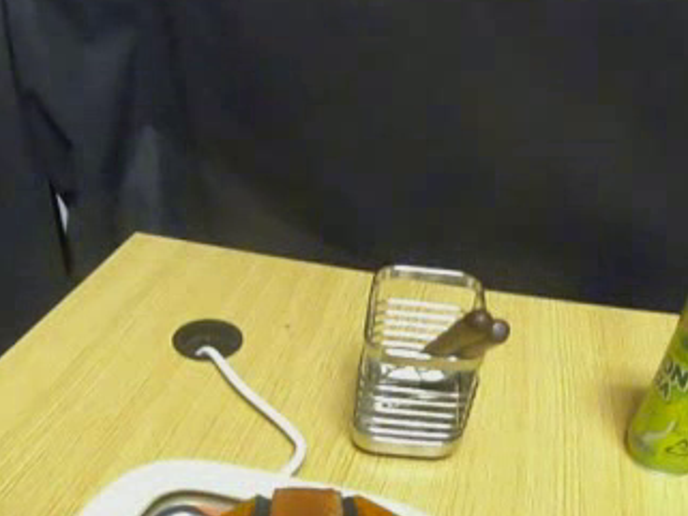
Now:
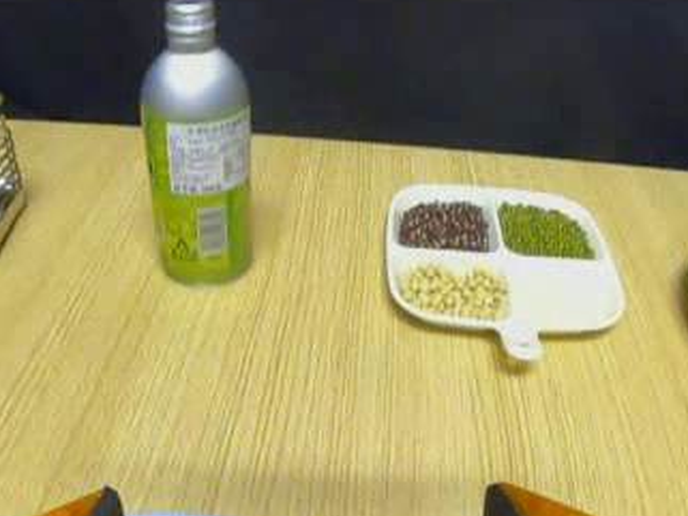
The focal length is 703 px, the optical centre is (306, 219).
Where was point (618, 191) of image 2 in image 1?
out of view
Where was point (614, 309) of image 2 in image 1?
out of view
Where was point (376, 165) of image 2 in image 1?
out of view
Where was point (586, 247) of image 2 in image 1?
out of view
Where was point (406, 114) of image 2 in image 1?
out of view
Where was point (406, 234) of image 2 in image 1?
out of view
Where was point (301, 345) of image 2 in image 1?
out of view
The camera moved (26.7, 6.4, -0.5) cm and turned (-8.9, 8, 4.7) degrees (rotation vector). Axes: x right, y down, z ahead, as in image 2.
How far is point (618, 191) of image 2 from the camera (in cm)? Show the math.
Same point in image 1: out of view, so can't triangulate
Depth by eye: about 57.3 cm
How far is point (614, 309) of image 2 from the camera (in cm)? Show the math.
Same point in image 1: out of view, so can't triangulate
Depth by eye: about 41.6 cm
